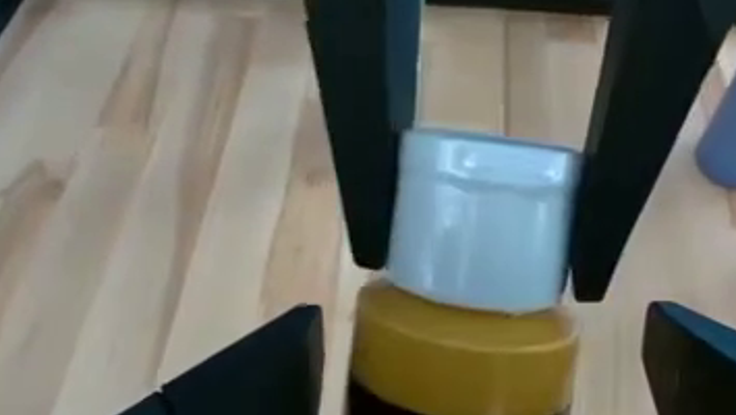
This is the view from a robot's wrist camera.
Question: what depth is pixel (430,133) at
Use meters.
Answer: I'd estimate 0.086 m.

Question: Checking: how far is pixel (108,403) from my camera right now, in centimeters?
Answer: Estimated at 35.4 cm.

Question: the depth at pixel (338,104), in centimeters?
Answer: I'd say 9.1 cm.

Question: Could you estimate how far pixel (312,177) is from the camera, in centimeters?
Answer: Depth: 43.7 cm.

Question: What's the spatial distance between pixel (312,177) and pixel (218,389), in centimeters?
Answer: Approximately 36.3 cm.

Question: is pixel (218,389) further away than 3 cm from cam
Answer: Yes.

